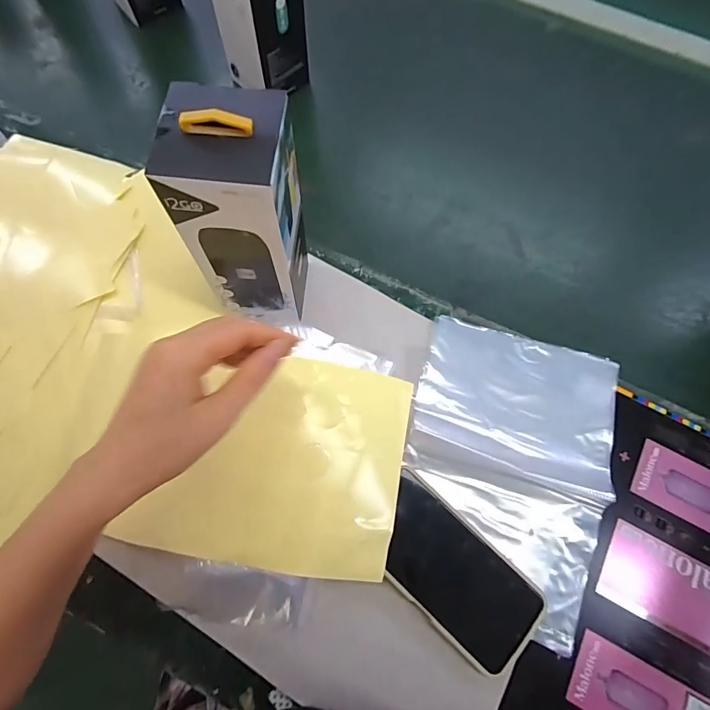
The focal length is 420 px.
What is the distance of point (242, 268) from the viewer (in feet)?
1.09

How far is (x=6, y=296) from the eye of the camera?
427 mm

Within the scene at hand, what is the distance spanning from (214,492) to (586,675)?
1.103ft

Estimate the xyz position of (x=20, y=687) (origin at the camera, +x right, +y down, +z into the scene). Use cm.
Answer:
(-19.9, 19.8, 24.7)

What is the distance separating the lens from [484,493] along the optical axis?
384mm

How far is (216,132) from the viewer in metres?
0.25

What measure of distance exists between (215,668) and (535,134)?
2.290ft

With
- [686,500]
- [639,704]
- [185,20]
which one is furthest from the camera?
[185,20]

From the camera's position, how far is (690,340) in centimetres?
45.3

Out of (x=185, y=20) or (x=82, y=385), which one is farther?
(x=185, y=20)

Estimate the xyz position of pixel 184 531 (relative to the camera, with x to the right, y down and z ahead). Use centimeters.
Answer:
(-13.2, 13.6, 32.1)

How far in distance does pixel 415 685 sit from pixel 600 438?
0.885 ft

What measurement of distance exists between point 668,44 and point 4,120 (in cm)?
91.8

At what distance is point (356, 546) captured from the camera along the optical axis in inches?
13.46

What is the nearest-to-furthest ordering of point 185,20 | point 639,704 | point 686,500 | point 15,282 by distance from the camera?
point 639,704
point 686,500
point 15,282
point 185,20

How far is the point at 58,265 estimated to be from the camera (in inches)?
18.75

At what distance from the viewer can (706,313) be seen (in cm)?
45.2

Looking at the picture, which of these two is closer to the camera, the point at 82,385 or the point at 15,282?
the point at 82,385

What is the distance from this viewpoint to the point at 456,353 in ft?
1.38

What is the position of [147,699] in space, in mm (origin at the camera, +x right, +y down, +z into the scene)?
(-221, 366, 441)

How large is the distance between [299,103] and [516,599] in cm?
60.8

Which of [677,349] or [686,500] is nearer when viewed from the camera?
[686,500]

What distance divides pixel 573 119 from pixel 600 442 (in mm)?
440
